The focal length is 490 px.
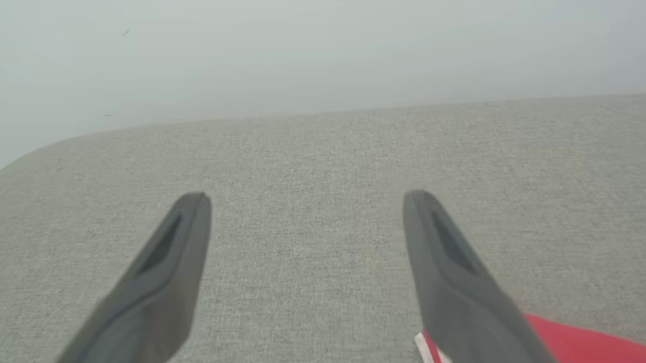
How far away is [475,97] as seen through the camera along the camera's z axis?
62.1 cm

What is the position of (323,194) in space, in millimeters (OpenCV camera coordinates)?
(1, 9, 351)

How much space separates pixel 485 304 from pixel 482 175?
0.943 feet

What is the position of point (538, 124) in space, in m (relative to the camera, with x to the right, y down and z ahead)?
(0.180, -0.048, 0.404)

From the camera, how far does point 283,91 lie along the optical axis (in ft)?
2.094

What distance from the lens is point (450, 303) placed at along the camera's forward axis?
3.13 inches

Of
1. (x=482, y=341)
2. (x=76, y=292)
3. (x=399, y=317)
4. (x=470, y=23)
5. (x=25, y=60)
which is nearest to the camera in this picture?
(x=482, y=341)

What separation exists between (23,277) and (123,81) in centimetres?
39.1

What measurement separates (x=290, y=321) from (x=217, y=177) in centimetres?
16.2

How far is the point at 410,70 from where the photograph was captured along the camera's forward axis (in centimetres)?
60.8

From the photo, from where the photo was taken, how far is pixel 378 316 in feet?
0.849

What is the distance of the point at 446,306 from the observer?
8.1 cm

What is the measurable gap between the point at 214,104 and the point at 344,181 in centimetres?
35.4

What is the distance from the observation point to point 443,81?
2.012ft

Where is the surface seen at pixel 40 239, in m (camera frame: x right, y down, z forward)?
(-0.203, 0.042, 0.350)

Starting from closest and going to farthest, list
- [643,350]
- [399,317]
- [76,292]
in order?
[643,350]
[399,317]
[76,292]

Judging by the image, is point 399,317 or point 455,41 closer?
point 399,317

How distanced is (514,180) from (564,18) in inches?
12.80

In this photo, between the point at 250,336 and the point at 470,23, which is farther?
the point at 470,23

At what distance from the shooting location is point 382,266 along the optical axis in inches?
11.26

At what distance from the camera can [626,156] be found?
348 millimetres

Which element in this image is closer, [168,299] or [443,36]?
[168,299]

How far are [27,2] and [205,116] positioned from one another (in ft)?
0.838
